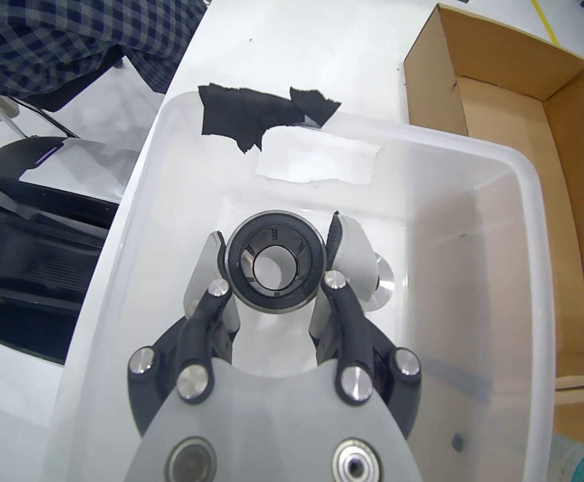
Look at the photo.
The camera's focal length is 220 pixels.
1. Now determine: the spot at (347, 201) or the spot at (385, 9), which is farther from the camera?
the spot at (385, 9)
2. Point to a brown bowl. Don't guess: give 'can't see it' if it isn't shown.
can't see it
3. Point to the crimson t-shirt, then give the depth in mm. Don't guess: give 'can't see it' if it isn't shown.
can't see it
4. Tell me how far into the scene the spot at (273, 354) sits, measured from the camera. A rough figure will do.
169 millimetres
